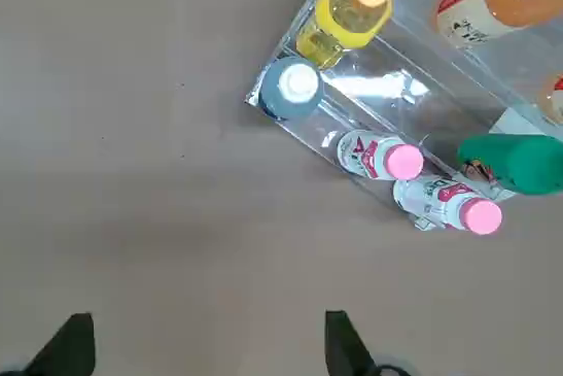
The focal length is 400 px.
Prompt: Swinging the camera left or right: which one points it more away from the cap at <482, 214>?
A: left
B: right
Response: A: left

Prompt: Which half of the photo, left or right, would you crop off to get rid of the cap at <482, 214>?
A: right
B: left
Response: A: right

